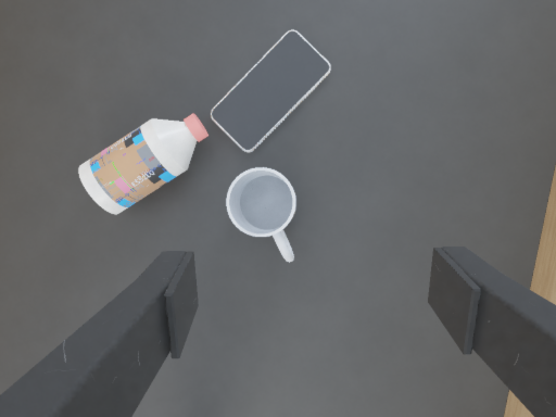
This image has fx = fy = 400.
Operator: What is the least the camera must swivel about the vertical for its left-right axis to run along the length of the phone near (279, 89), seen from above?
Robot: about 45 deg
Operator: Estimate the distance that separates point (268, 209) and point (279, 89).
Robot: about 144 mm
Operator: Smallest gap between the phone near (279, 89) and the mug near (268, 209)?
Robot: about 29 mm
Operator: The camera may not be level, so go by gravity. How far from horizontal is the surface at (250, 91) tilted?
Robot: about 0 deg
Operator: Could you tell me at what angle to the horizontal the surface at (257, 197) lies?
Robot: about 0 deg
